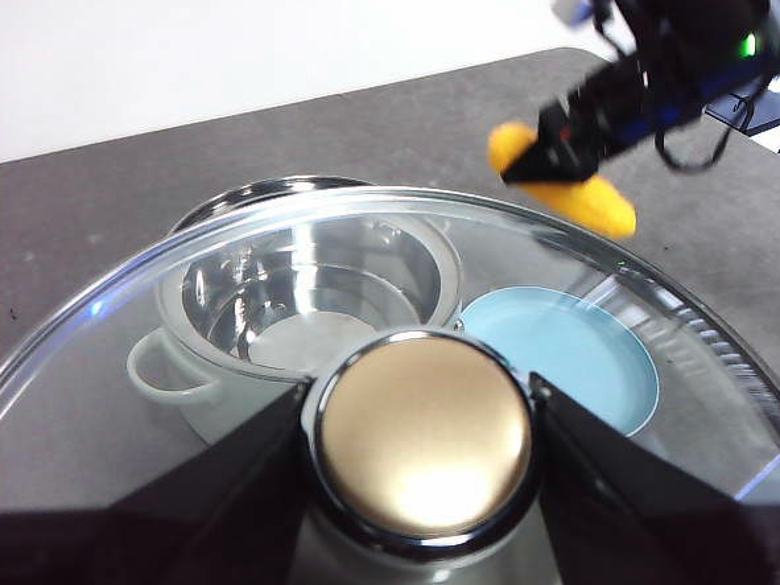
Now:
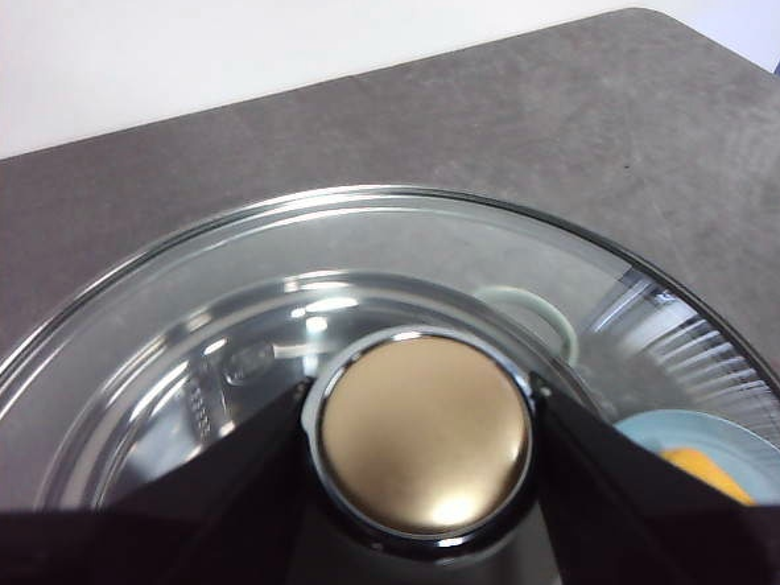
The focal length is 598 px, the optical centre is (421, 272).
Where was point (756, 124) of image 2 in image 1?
hidden
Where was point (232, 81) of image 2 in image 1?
[250, 94]
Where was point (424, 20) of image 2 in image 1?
[393, 53]
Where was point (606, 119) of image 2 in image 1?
[528, 123]
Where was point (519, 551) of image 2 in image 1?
moved
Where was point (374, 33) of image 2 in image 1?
[355, 62]
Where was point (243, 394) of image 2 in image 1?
[260, 187]
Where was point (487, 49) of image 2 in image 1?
[444, 76]
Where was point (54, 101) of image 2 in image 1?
[126, 103]
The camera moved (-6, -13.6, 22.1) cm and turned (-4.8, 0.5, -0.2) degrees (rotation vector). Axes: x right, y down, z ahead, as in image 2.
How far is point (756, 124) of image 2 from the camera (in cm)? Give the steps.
In image 1: hidden, so can't triangulate
Estimated depth ≈ 74.6 cm
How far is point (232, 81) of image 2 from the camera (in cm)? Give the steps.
In image 1: (250, 94)
Lens distortion: small
With the camera's turn undone = (250, 94) rotated by (4.8, -0.5, 0.2) degrees = (240, 37)
Disparity in y = 37 − 81 = -44 px
Pixels from centre = 37 − 272 = -235 px
Depth = (focal length × move down − pixels from centre × move ahead) ÷ disparity = (598 × (-13.6) − (-235) × 22.1) ÷ (-44) = (-8132.8 − (-5193.5)) ÷ (-44) = -2939.3 ÷ (-44) = 66.8 cm
